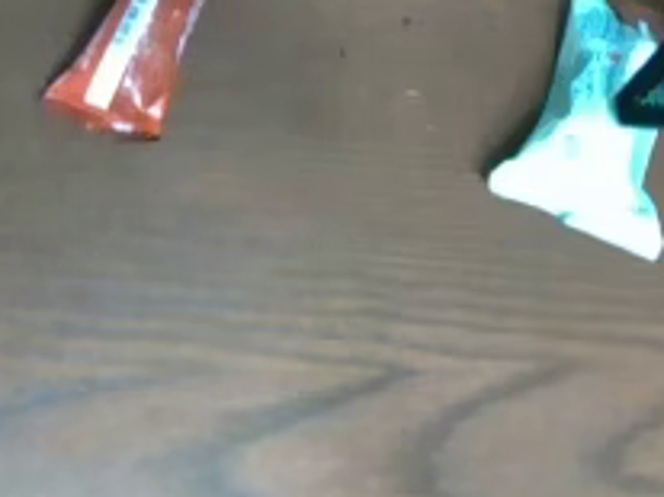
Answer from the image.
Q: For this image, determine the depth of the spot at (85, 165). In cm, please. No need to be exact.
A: 43 cm.
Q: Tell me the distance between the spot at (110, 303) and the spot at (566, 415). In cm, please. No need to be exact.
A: 22 cm.
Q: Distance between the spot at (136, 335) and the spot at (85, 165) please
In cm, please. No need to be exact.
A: 7 cm.
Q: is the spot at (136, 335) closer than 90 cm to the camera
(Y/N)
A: Y.
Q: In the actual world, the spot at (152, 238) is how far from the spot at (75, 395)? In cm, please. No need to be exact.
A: 7 cm.
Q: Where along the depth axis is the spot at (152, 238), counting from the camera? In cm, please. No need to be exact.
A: 44 cm.
